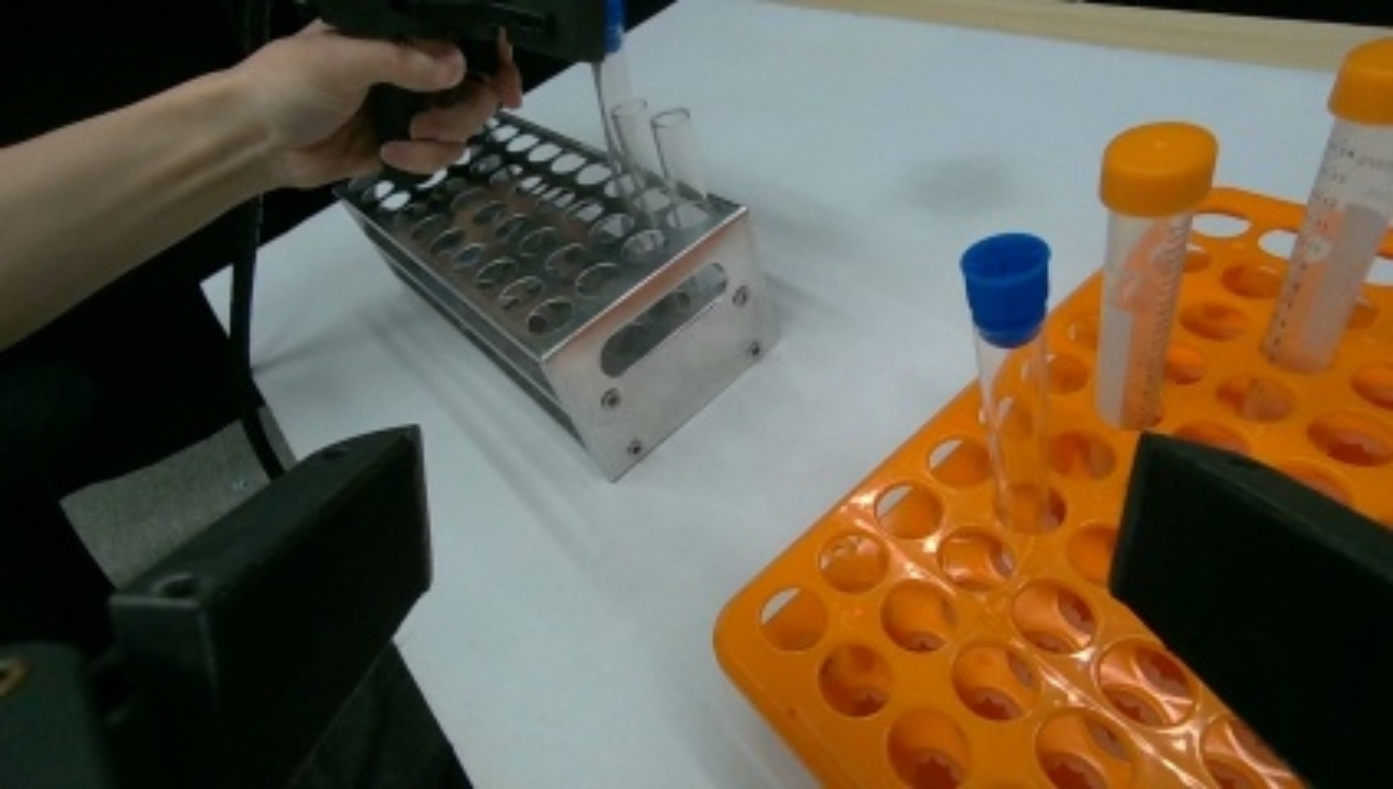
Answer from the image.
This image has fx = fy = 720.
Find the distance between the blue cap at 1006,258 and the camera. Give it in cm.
~14.3 cm.
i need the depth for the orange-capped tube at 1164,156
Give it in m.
~0.147 m.
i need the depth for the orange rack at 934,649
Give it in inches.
~7.2 in.
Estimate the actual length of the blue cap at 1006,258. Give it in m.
~0.023 m.
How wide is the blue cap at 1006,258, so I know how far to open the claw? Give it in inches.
~0.6 in.
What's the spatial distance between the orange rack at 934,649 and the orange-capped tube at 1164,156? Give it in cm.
~12.5 cm.
